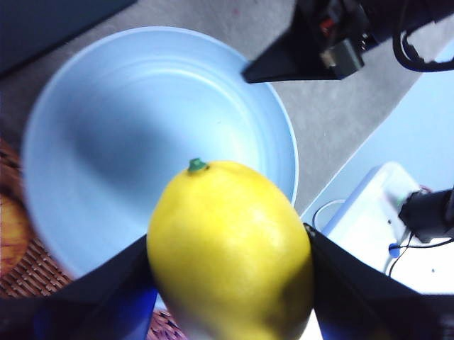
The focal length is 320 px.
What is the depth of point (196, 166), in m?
0.11
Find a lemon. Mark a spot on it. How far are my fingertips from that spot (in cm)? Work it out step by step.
Where the fingertips would meet: at (232, 235), depth: about 13.3 cm
Lemon: at (229, 246), depth: about 9.7 cm
Ahead = object depth - fingertip depth = 9.7 - 13.3 = -3.6 cm
Right of the fingertips: about -0.1 cm
Down from the fingertips: about -0.4 cm
Distance = sqrt(ahead^2 + right^2 + down^2) = sqrt((-3.6)^2 + (-0.1)^2 + (-0.4)^2) = 3.6 cm
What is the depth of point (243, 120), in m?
0.30
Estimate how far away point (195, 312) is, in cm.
10.0
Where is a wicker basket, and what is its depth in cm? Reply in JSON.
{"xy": [37, 275], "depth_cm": 27.7}
